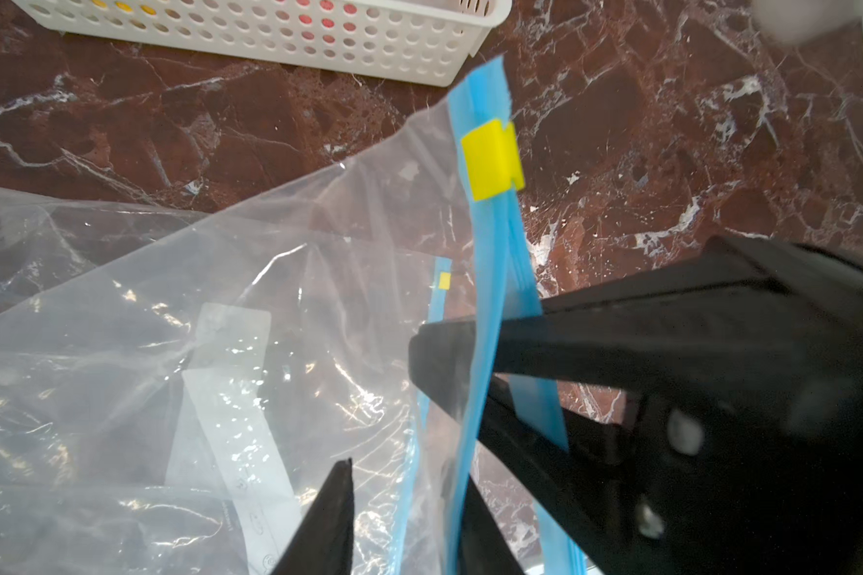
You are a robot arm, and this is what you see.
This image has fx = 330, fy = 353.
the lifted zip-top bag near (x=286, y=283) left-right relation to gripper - Left.
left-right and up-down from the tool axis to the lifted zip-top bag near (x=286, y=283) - Left: 3.6 in / down: 1.0 in.
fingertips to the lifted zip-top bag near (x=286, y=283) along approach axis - 7.0 in.
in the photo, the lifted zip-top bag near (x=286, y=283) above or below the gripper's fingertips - Above.
